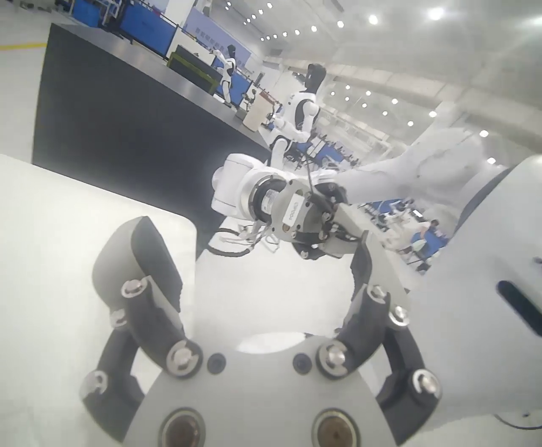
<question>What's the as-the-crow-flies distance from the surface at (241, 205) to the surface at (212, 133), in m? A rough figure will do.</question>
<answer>about 0.6 m</answer>
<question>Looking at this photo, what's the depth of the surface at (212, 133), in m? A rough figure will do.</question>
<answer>about 0.7 m</answer>
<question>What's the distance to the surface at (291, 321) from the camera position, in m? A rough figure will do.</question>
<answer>about 1.6 m</answer>
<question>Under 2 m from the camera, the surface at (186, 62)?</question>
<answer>no</answer>
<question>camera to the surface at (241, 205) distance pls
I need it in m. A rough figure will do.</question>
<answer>about 0.3 m</answer>
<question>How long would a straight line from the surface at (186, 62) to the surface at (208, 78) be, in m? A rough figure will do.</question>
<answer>about 0.3 m</answer>
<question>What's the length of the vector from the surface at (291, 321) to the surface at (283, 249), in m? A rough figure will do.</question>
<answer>about 0.8 m</answer>
